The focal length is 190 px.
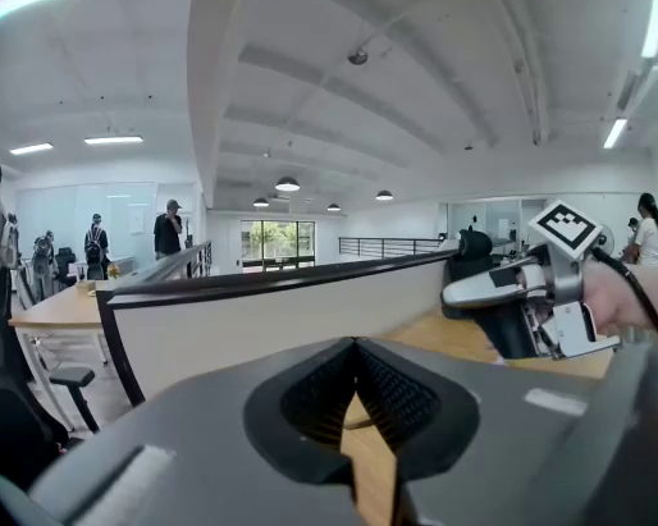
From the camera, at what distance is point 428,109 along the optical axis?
2.875 metres

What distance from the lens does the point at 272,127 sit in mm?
3626

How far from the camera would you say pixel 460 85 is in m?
1.928

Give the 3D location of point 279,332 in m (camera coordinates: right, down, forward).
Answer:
(-0.131, 0.182, 0.501)

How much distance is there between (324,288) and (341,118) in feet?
13.965

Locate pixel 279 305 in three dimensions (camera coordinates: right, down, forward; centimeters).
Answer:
(-12.7, 10.8, 49.5)

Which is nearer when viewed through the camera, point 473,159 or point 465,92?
point 465,92

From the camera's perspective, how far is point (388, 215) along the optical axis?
19.149ft

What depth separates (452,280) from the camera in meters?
0.943

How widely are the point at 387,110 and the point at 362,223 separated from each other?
3578 mm

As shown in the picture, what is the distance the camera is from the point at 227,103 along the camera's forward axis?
2.778 m

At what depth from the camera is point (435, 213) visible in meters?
5.031

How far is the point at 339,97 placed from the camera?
2818 mm

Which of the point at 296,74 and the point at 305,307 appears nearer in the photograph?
the point at 305,307

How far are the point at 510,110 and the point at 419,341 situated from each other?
4654mm

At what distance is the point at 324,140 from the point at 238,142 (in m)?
2.138

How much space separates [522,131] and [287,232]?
23.738ft

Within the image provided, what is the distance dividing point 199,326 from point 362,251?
601.8 cm

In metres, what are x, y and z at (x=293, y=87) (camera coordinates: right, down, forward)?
(-0.707, -2.971, 2.581)

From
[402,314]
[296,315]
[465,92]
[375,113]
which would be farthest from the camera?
[375,113]

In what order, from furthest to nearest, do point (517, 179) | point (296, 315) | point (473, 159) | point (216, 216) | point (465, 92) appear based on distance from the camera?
1. point (216, 216)
2. point (473, 159)
3. point (517, 179)
4. point (465, 92)
5. point (296, 315)

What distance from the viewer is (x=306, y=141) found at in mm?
4277

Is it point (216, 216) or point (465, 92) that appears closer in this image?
point (465, 92)
